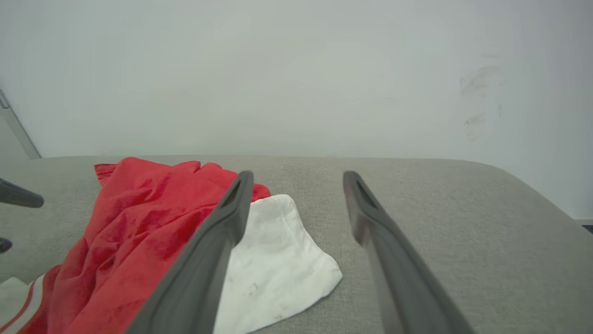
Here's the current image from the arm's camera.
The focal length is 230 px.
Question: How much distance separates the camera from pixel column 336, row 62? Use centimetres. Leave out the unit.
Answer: 52.7

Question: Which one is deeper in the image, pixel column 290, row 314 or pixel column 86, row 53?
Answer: pixel column 86, row 53

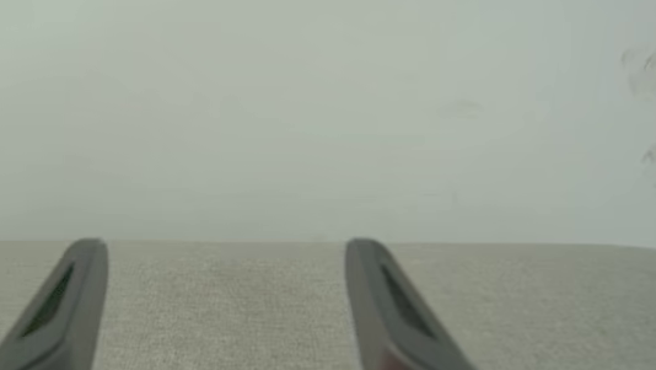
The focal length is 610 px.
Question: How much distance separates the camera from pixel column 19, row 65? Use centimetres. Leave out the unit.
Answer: 61.4

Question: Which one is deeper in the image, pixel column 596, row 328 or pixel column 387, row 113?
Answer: pixel column 387, row 113

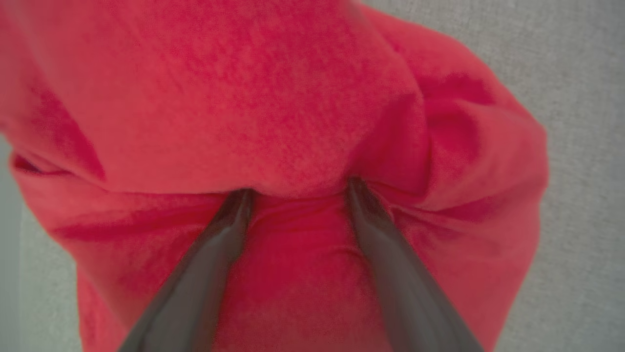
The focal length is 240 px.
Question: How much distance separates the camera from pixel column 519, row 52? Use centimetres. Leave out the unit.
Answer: 8.7

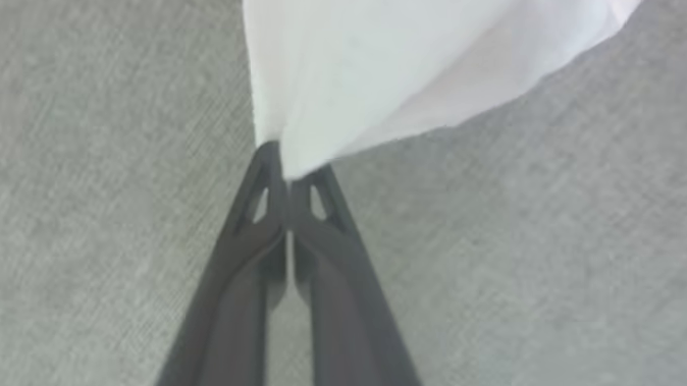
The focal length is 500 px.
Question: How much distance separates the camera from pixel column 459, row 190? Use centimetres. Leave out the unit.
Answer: 14.4

